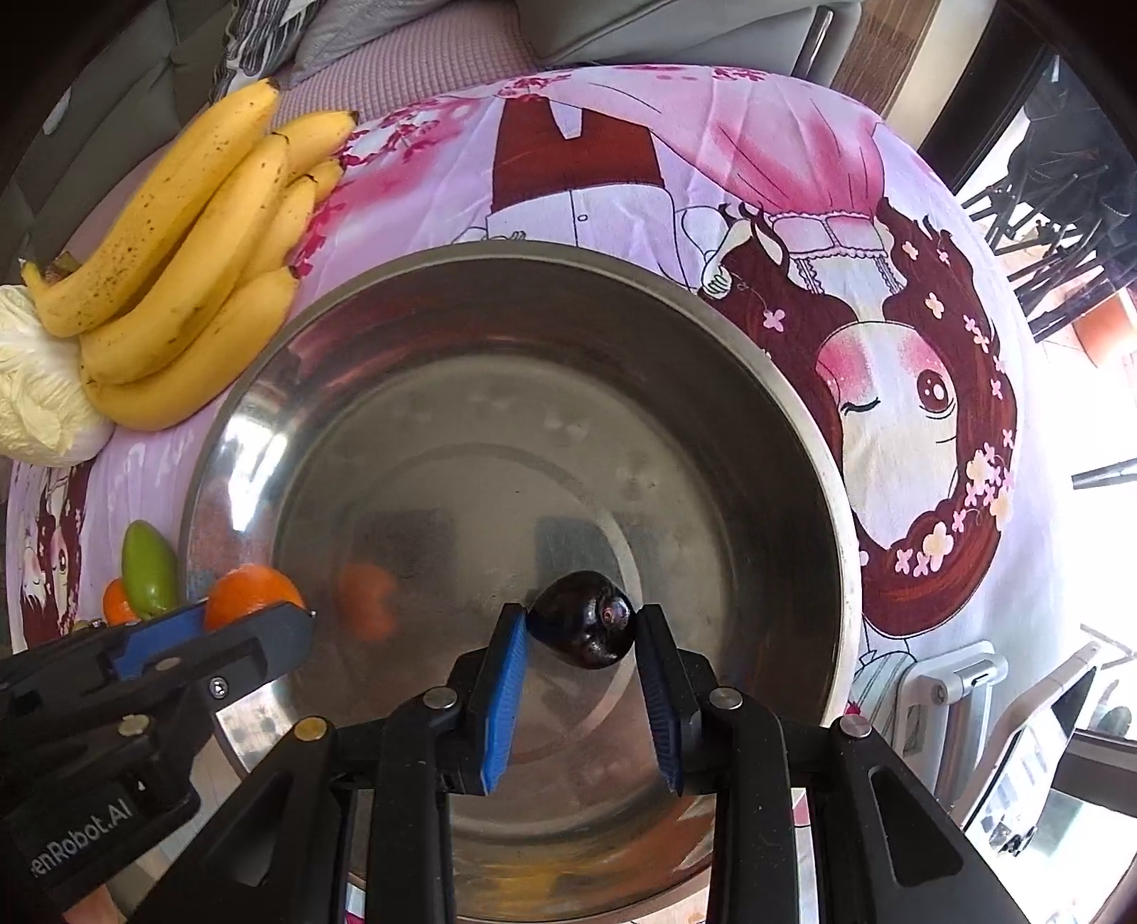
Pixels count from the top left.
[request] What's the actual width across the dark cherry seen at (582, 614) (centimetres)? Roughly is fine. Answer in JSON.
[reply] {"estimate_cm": 3}
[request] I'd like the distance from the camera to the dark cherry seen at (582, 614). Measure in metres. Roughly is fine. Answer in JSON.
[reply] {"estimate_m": 0.11}
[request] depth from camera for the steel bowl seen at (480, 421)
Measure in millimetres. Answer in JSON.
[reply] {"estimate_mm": 149}
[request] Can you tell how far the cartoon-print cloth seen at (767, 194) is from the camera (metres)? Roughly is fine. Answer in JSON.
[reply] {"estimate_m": 0.15}
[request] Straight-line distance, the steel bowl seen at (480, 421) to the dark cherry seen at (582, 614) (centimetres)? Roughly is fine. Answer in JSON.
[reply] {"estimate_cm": 8}
